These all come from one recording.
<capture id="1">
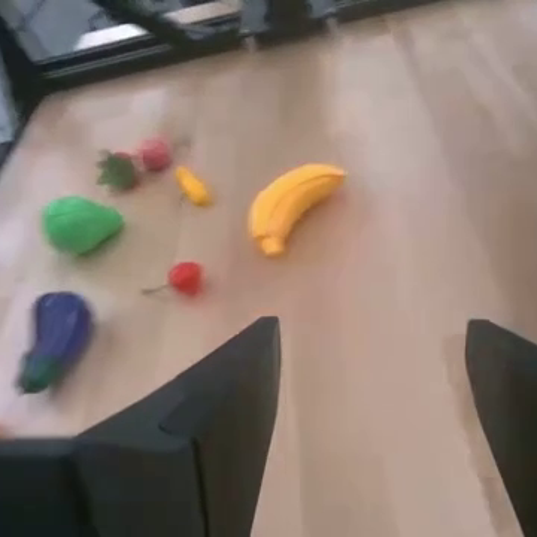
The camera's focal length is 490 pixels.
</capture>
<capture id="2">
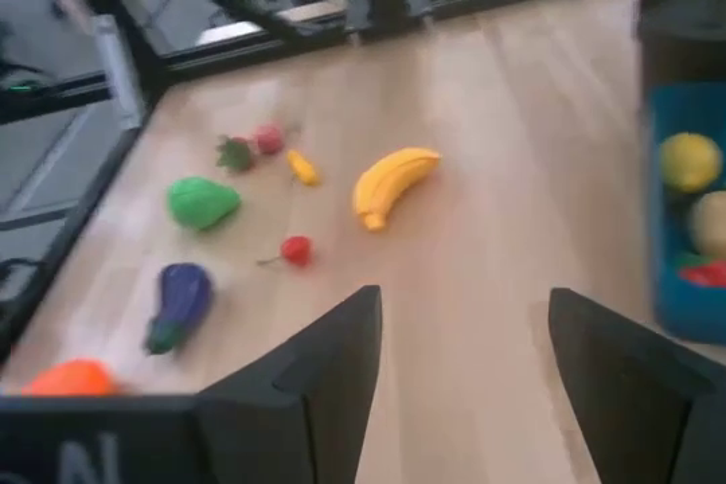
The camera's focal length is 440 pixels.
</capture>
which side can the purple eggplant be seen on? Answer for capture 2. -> Left.
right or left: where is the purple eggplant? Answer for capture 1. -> Left.
